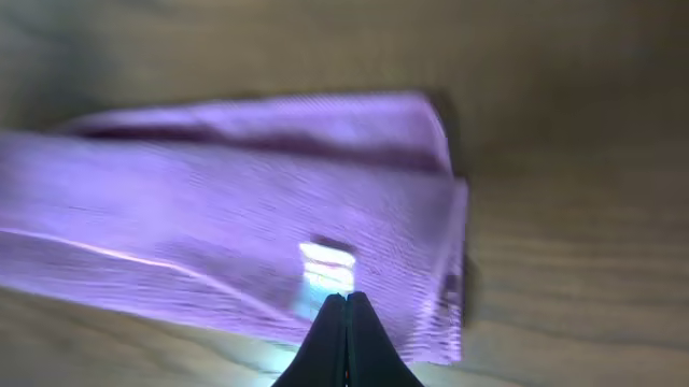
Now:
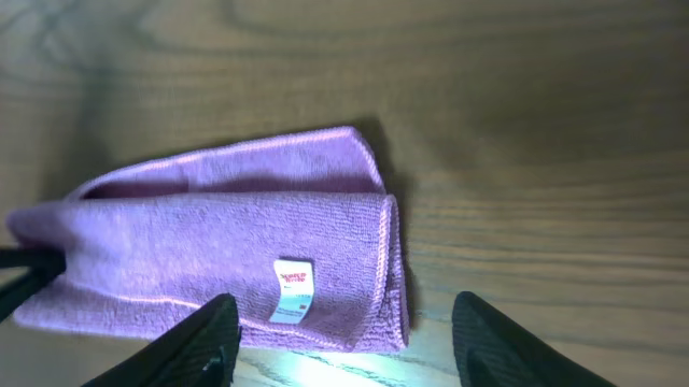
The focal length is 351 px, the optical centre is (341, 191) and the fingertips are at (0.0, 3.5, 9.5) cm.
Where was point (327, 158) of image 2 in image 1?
[384, 126]
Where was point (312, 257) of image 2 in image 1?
[352, 241]
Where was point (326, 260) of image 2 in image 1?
[367, 247]
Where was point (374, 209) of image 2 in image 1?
[442, 194]
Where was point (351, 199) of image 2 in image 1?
[415, 178]
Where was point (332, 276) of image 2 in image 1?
[371, 269]
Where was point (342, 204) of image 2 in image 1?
[403, 183]
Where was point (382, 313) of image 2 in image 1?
[437, 319]
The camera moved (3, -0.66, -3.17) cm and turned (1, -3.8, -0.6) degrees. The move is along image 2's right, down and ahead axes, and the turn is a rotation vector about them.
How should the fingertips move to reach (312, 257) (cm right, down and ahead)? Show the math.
In image 1: (352, 241)
Lens distortion: small
Without the rotation = (352, 241) rotated by (-1, 3.8, 0.6) degrees = (375, 248)
Shift in x = 375 - 312 = 63 px
Pixels from centre = 375 - 341 = 34 px
Depth = (focal length * move right - pixels from centre * move ahead) / shift = (351 * 3 - 34 * (-3.17)) / 63 = (1053 - (-107.78)) / 63 = 1160.78 / 63 = 18.4 cm
Right of the camera = (x - centre x) * depth / focal length = (312 - 341) * 18.4 / 351 = -1.5 cm
Down from the camera = (y - centre y) * depth / focal length = (257 - 191) * 18.4 / 351 = 3.5 cm
From the fingertips = (right, down, depth) - fingertips = (-1.5, 3.5, 18.4) - (0.0, 3.5, 9.5) = (-1.5, 0.0, 8.9) cm
If I closed now, would that point be between the fingertips? no
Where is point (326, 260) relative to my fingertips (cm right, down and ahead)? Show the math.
In image 1: (367, 247)
Lens distortion: small
Without the rotation = (367, 247) rotated by (-1, 3.8, 0.6) degrees = (390, 254)
Shift in x = 390 - 326 = 64 px
Pixels from centre = 390 - 341 = 49 px
Depth = (focal length * move right - pixels from centre * move ahead) / shift = (351 * 3 - 49 * (-3.17)) / 64 = (1053 - (-155.33)) / 64 = 1208.33 / 64 = 18.9 cm
Right of the camera = (x - centre x) * depth / focal length = (326 - 341) * 18.9 / 351 = -0.8 cm
Down from the camera = (y - centre y) * depth / focal length = (260 - 191) * 18.9 / 351 = 3.7 cm
From the fingertips = (right, down, depth) - fingertips = (-0.8, 3.7, 18.9) - (0.0, 3.5, 9.5) = (-0.8, 0.2, 9.4) cm
If I closed now, would that point be between the fingertips? no
